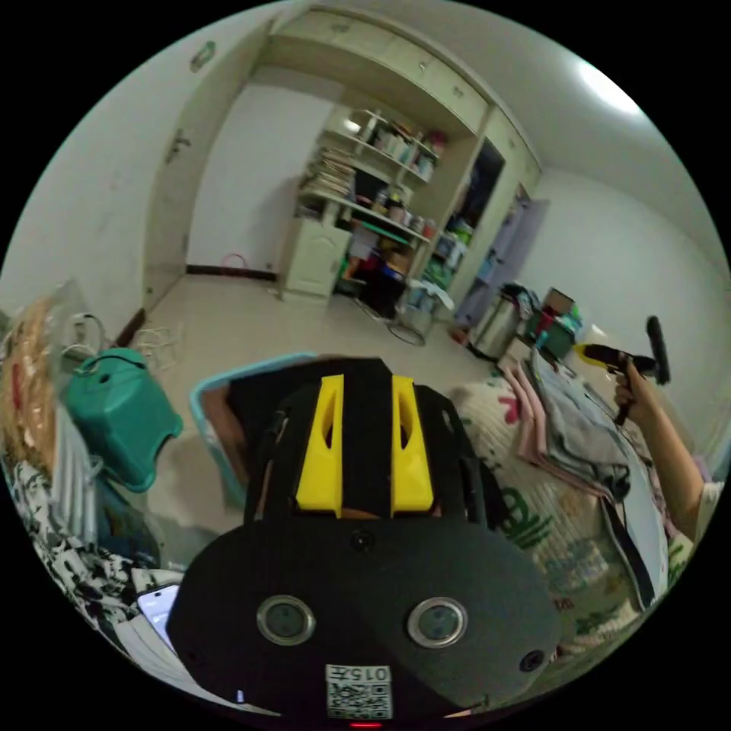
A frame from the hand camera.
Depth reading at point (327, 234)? 2.17 metres.
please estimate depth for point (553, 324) 2.37 metres.
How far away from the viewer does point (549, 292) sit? 2.64 metres.
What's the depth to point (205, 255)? 2.17 metres.
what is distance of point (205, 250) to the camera 2.14 metres.
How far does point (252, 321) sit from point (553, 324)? 3.84 metres.
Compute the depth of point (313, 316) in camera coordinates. 2.40 metres.
